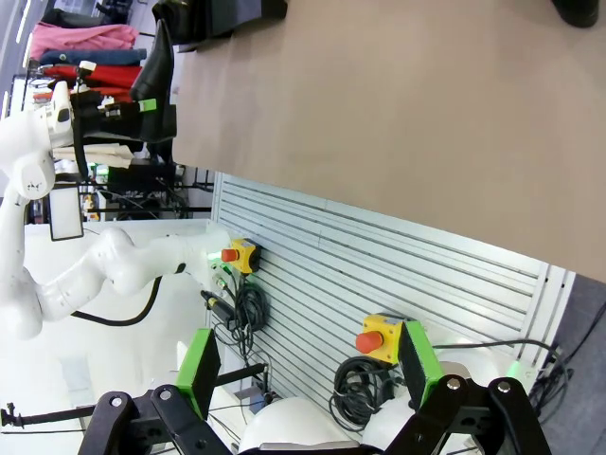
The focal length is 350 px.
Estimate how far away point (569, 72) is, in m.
0.284
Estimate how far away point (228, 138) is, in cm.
80.8
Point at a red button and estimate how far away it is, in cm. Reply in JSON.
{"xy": [369, 341], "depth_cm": 58.6}
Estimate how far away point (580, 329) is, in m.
1.010
